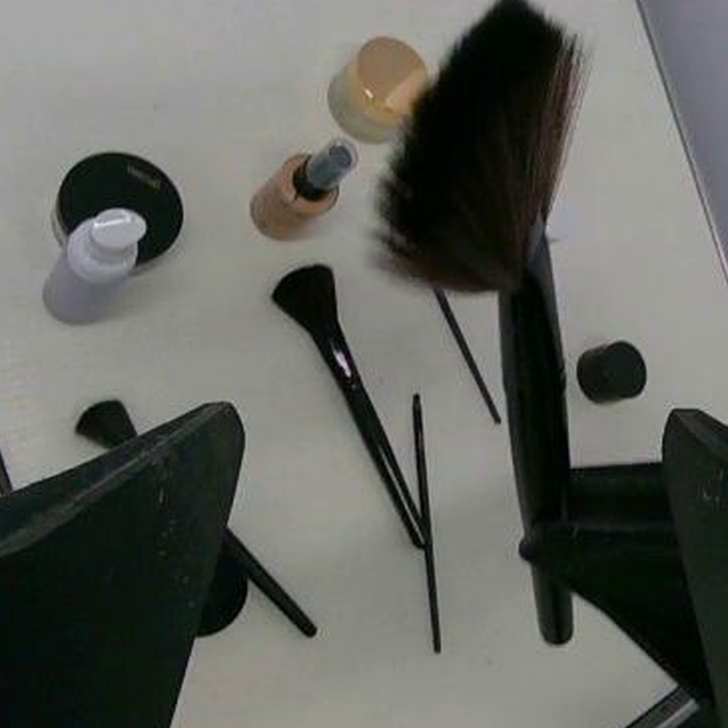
**Question:** the small black pot seen at (x=611, y=369) how wide
A. 1 inch
B. 2 inches
**Answer:** B.

**Question:** closer to camera: the tan round compact seen at (x=377, y=82) or the small black pot seen at (x=611, y=369)?
A. the small black pot
B. the tan round compact
**Answer:** B.

**Question:** Depth-wise, the pale grey bottle seen at (x=94, y=266) or the beige bottle seen at (x=300, y=192): which comes first?
A. the beige bottle
B. the pale grey bottle
**Answer:** B.

